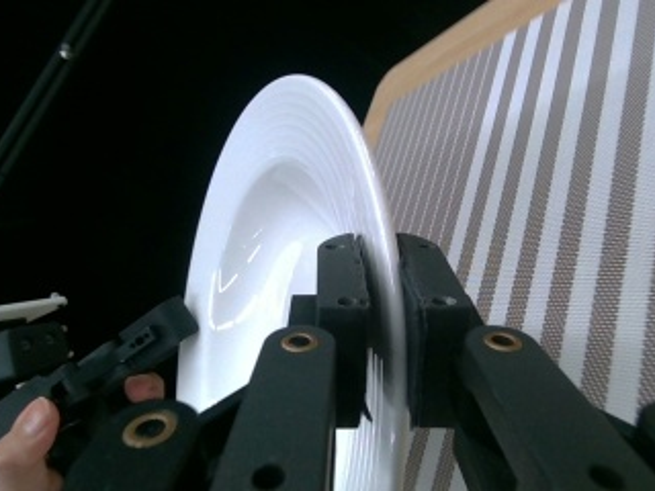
Query: Which one is deeper in the image, the surface at (598, 379) or the surface at (514, 309)?
Result: surface at (514, 309)
Query: Along the viewing direction, how far away is the surface at (260, 266) in centimetres? Just the number.
Result: 22.5
Query: Which is the far one, the surface at (60, 406) or the surface at (477, 111)?
Result: surface at (477, 111)
Query: Depth of the surface at (394, 154) from the viewer in centimetres? Just the number.
Result: 41.8
Query: Give me the depth of the surface at (475, 27). I need it in centimetres. Just the number.
Result: 38.9
Query: For the log: distance between the surface at (598, 379) and the surface at (514, 309) in centimetres? Just the number.
Result: 5.6
Query: What's the straight distance from the surface at (60, 406) over to the surface at (475, 27) in centimetres? Just the number.
Result: 41.8
